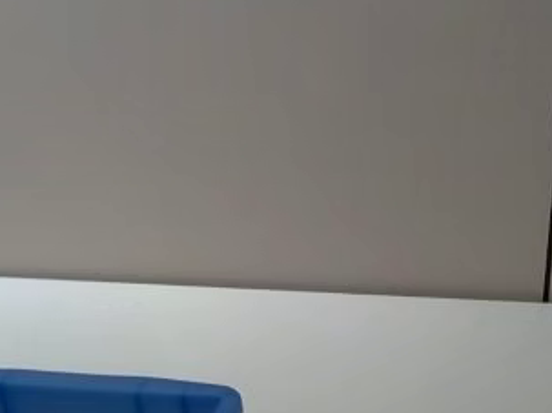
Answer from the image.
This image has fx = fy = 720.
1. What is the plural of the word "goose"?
Geese.
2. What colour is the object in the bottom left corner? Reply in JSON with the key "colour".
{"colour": "blue"}
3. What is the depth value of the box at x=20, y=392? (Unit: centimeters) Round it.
35
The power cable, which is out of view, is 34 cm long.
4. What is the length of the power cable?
The power cable is 34 cm long.
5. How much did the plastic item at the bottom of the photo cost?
Can't tell from the photo.
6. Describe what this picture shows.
Part of a blue plastic object, possibly a bin, sits at the bottom left on a white surface, with a plain grey-brown wall or panel behind it.
